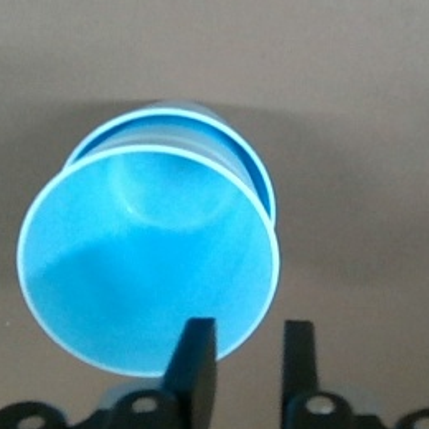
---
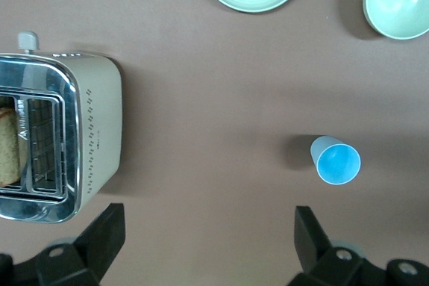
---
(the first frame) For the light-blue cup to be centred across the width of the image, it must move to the right.
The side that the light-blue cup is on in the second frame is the right.
